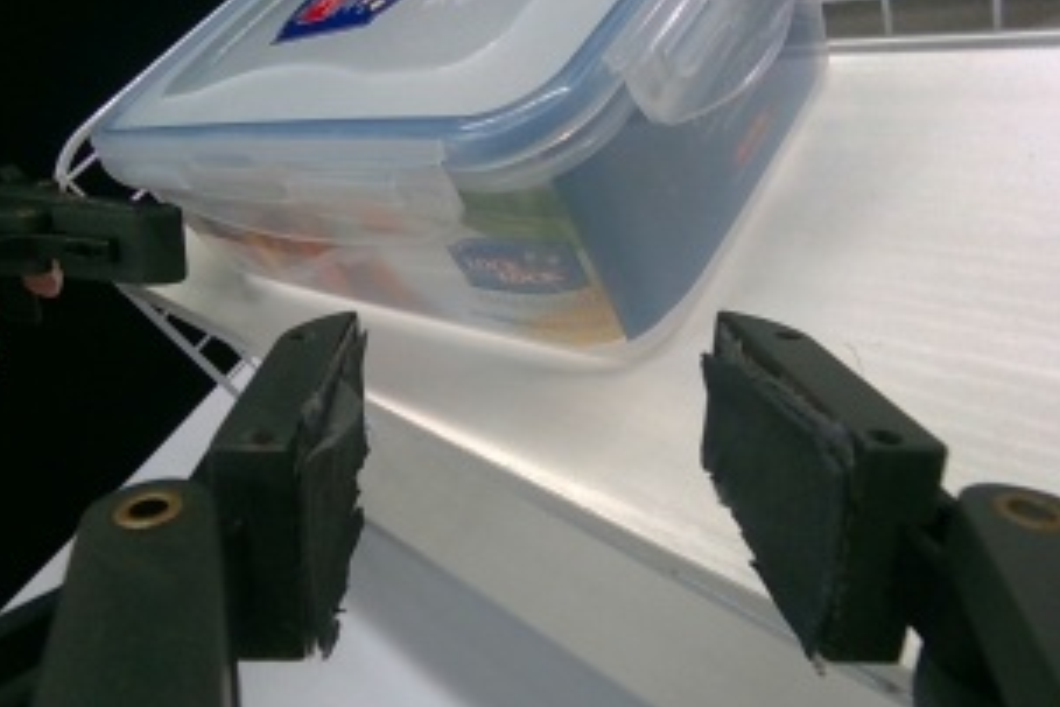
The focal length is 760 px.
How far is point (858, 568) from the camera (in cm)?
6.9
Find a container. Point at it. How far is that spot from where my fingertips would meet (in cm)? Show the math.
Where the fingertips would meet: pixel (531, 372), depth: about 11.2 cm
Container: pixel (463, 124), depth: about 13.0 cm
Ahead = object depth - fingertip depth = 13.0 - 11.2 = 1.8 cm
Right of the fingertips: about -1.0 cm
Down from the fingertips: about -4.1 cm
Straight-line distance = sqrt(ahead^2 + right^2 + down^2) = sqrt(1.8^2 + (-1.0)^2 + (-4.1)^2) = 4.6 cm
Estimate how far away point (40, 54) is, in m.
1.032
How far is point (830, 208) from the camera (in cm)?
17.2
